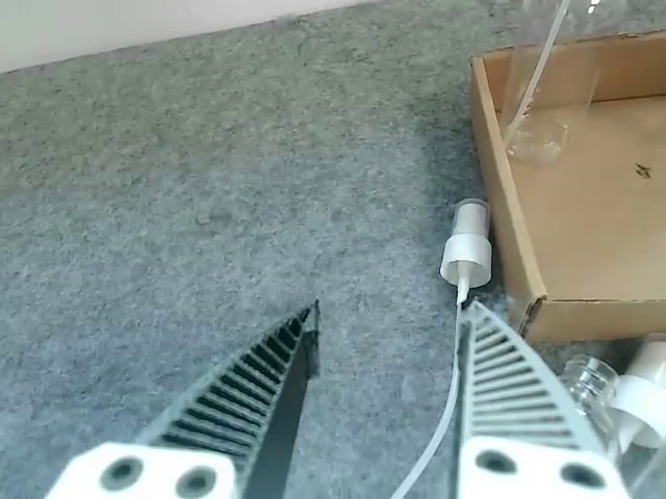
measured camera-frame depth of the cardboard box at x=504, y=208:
20.8 centimeters
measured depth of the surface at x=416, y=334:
21.9 centimeters
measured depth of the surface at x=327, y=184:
27.8 centimeters
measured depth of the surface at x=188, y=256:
26.4 centimeters
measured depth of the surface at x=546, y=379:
9.4 centimeters
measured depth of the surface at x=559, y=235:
23.4 centimeters
